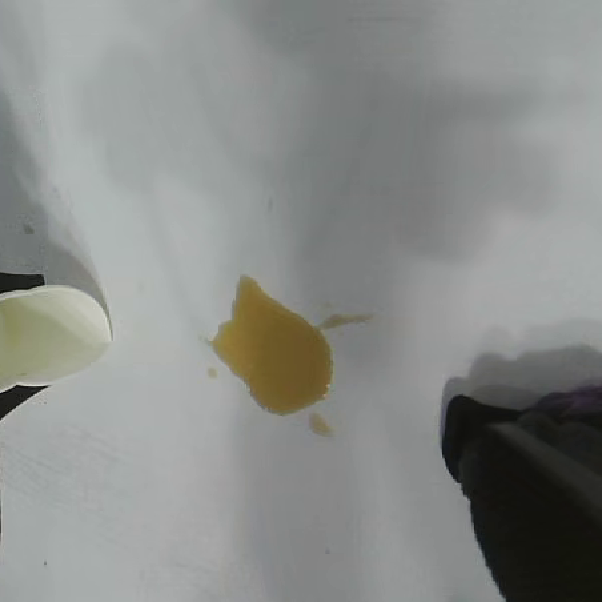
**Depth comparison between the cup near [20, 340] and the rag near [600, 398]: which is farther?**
the cup

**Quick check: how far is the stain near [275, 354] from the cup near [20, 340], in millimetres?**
about 108 mm

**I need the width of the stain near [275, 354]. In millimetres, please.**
about 52 mm

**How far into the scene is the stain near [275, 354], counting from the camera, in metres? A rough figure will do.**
about 0.29 m

